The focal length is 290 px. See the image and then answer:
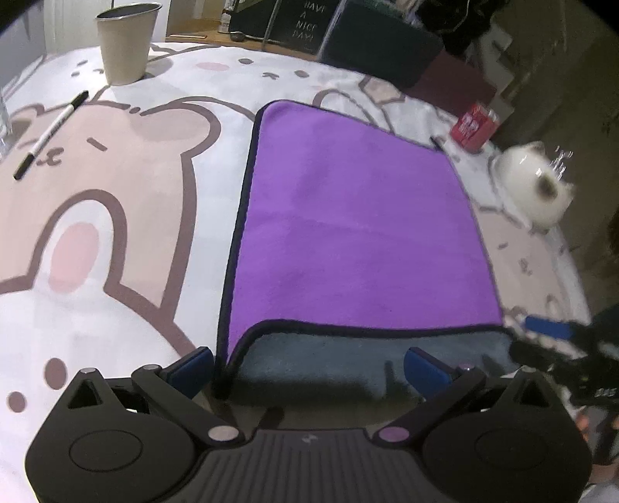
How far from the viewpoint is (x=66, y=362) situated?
0.429 feet

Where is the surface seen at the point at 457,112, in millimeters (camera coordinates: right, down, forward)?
(1032, -1183, 1559)

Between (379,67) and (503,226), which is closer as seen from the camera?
(503,226)

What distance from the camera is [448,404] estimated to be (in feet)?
0.229

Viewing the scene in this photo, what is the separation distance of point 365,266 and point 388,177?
0.128m

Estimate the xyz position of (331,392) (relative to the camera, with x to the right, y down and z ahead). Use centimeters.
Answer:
(1.4, 7.1, 17.7)

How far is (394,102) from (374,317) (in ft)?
1.294

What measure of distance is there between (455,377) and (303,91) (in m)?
0.382

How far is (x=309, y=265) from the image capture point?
215mm

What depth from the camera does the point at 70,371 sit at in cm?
13.0

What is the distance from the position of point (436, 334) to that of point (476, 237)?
172 millimetres

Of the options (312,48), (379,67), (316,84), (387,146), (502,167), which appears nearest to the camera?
(387,146)

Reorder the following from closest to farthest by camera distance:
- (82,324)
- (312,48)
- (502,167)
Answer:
1. (82,324)
2. (502,167)
3. (312,48)

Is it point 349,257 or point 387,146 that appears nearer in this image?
point 349,257

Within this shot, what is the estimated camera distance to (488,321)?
26.4cm

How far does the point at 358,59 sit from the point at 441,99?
1.026 meters

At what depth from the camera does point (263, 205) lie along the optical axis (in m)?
0.224

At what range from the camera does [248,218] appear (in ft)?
0.706

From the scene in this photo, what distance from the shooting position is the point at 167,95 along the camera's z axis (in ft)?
0.823

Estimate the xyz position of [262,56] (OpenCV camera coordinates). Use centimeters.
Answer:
(-7.4, -35.8, 34.9)

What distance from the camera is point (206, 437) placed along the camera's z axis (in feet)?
0.193

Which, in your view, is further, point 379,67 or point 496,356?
point 379,67

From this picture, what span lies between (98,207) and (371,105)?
38.9 cm
